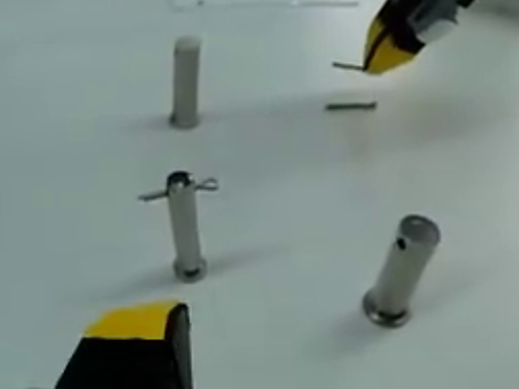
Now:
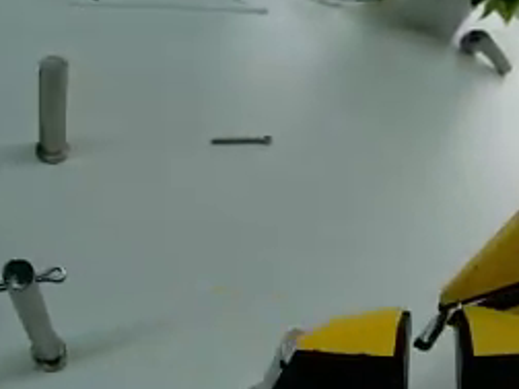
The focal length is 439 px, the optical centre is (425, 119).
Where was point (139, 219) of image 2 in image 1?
[268, 166]
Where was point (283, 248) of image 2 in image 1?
[395, 186]
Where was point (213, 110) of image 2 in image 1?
[323, 83]
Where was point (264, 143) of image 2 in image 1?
[371, 107]
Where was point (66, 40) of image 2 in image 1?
[181, 36]
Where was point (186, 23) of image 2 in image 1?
[287, 17]
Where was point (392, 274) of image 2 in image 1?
[491, 207]
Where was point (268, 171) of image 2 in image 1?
[378, 129]
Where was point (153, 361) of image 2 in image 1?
[284, 272]
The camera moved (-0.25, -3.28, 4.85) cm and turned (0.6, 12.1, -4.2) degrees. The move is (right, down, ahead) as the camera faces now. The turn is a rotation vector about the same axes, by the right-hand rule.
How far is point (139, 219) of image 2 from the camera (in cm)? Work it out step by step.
Match in image 1: (268, 166)
Lens distortion: too large to triangulate
Estimated depth ~ 21.1 cm
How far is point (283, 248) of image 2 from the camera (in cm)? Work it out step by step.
Match in image 1: (395, 186)
Lens distortion: too large to triangulate
Estimated depth ~ 25.5 cm
